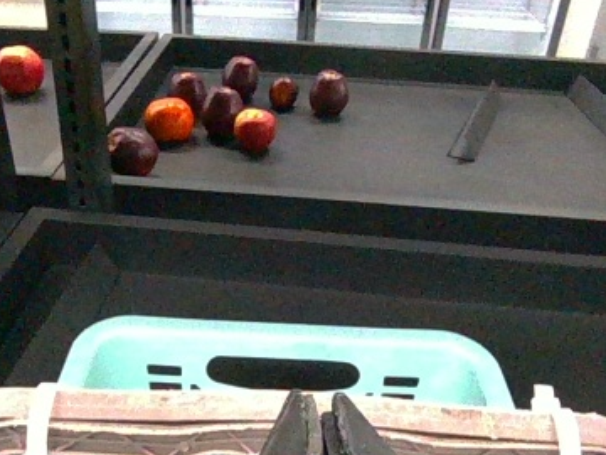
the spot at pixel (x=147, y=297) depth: 81.9 cm
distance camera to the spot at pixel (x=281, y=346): 46.2 cm
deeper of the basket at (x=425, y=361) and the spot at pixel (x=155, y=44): the spot at pixel (x=155, y=44)
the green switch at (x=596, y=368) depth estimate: not in view
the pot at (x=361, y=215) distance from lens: not in this picture
